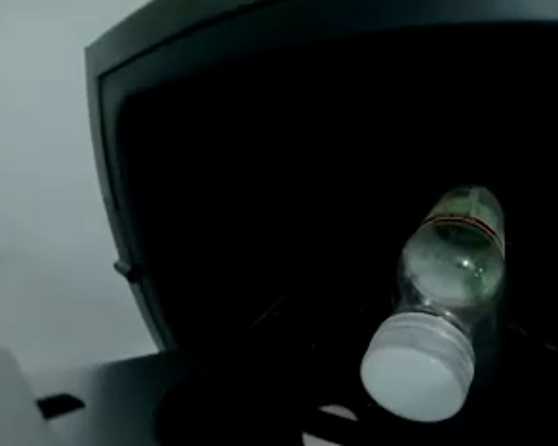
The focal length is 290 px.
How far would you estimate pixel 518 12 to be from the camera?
32mm

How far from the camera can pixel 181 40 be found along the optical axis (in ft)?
0.288

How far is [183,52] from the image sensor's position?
0.089m

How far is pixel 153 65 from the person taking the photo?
0.101 metres

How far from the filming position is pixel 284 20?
6.3 centimetres

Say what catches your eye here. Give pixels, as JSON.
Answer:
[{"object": "clear bottle", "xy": [444, 277]}]

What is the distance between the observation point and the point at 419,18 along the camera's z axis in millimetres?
45
